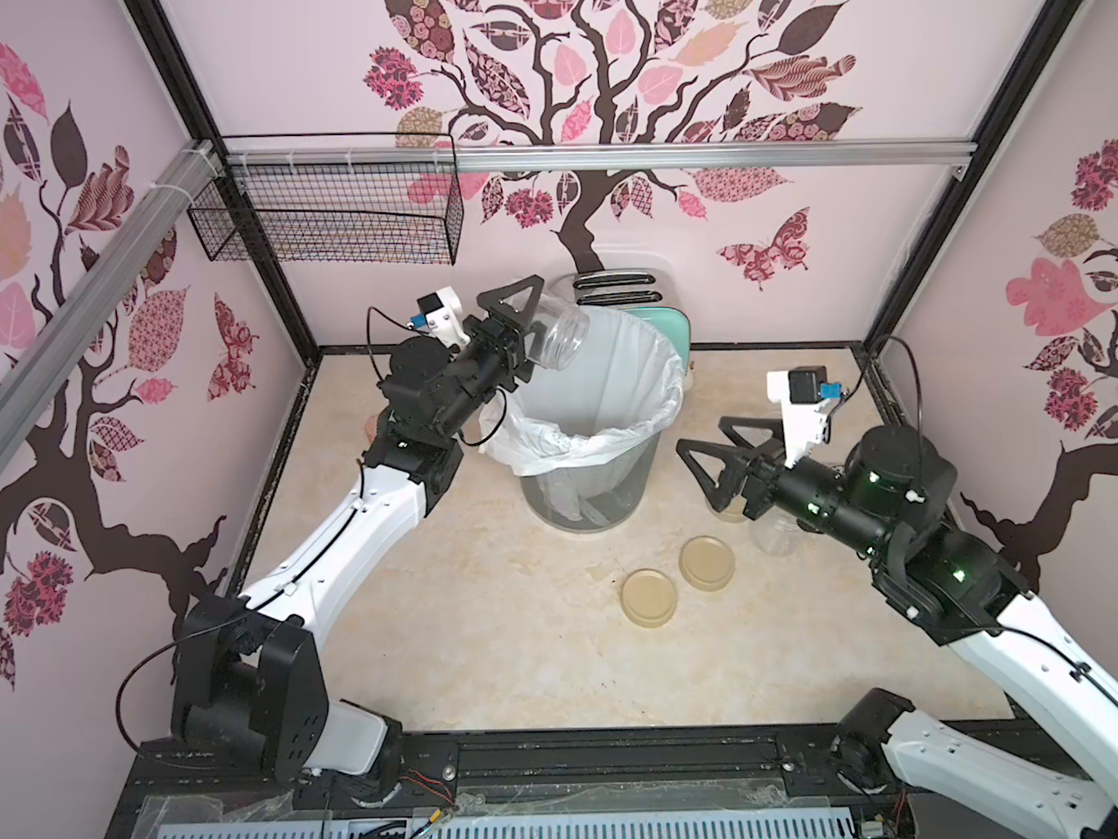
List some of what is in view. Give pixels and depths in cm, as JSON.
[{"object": "black wire basket", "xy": [313, 197], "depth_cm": 96.2}]
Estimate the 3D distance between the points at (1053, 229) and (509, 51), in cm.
80.0
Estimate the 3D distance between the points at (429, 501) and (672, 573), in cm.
47.2
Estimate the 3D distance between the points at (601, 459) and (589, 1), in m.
0.61
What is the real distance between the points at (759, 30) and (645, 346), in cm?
46.5
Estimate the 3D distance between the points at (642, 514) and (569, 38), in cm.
72.5
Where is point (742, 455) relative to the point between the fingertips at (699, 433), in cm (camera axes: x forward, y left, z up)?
-10.0, -1.7, -1.6
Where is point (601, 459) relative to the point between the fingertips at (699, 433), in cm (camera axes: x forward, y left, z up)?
11.8, 10.0, -3.9
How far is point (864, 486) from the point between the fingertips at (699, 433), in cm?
18.8
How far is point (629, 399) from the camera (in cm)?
93.0
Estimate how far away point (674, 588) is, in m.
0.90
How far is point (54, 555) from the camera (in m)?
0.66
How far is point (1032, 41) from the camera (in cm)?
82.1
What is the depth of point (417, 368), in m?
0.57
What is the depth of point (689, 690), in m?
0.82
